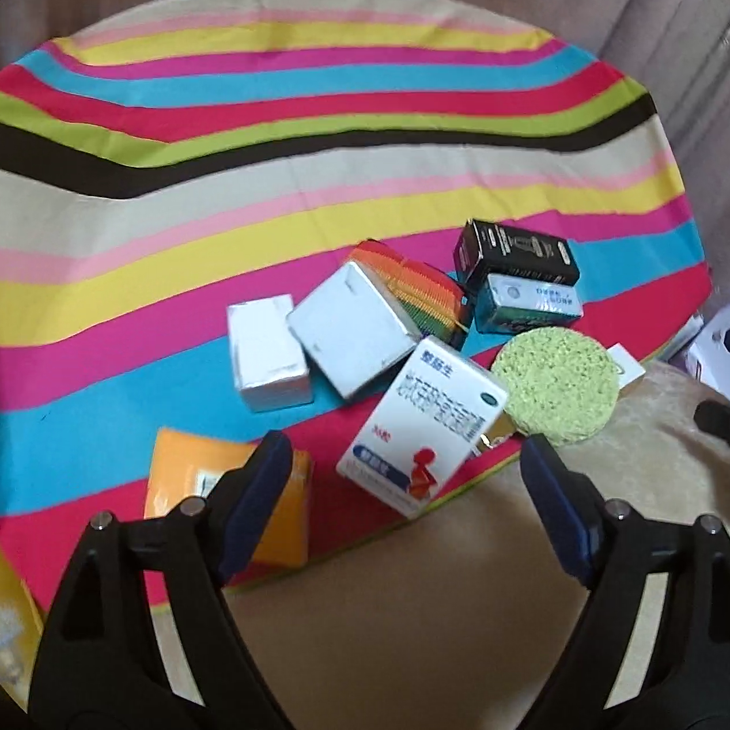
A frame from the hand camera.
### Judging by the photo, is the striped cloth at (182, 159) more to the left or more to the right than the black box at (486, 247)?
Left.

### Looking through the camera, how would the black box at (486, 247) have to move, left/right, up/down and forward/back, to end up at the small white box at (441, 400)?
3.7 centimetres to the left; 8.2 centimetres down; 8.4 centimetres back.

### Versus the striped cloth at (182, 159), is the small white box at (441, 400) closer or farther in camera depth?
Closer.

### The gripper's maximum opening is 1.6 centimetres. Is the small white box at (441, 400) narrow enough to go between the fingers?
No.

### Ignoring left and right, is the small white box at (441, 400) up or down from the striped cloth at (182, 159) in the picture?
Down.

